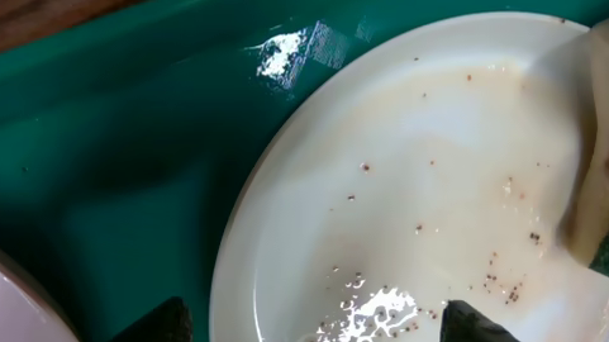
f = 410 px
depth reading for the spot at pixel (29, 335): 120 millimetres.
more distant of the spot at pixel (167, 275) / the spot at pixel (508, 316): The spot at pixel (508, 316).
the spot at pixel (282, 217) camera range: 134 millimetres.
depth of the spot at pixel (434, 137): 140 millimetres.
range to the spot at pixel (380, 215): 141 millimetres.
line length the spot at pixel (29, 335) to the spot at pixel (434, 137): 139 millimetres.
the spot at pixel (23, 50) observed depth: 106 millimetres.
